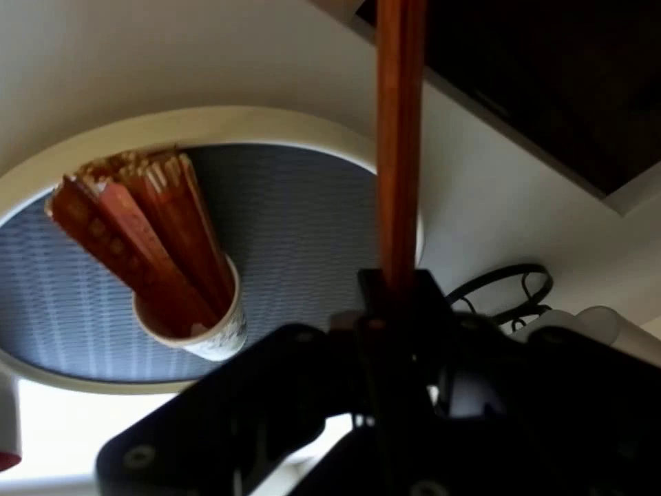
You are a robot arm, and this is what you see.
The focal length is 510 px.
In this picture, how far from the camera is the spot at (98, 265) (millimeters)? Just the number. 424
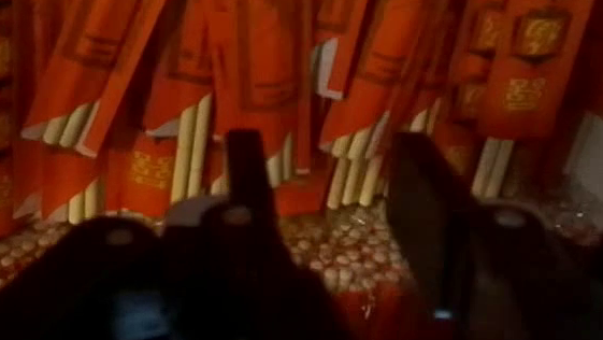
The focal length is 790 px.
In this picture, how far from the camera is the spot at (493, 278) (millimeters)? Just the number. 117
